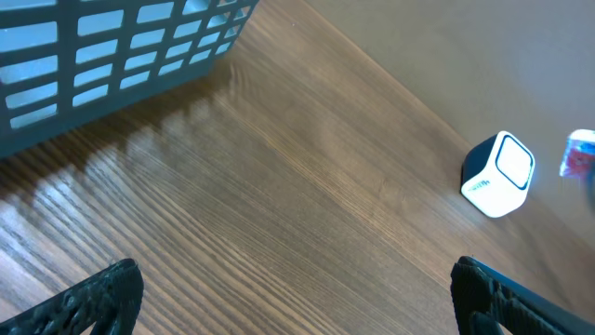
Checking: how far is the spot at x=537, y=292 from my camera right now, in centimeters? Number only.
47.3
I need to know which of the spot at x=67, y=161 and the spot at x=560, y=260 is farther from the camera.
spot at x=560, y=260
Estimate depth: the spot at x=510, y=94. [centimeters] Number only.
55.4
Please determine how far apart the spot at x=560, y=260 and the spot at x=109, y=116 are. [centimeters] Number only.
76.9
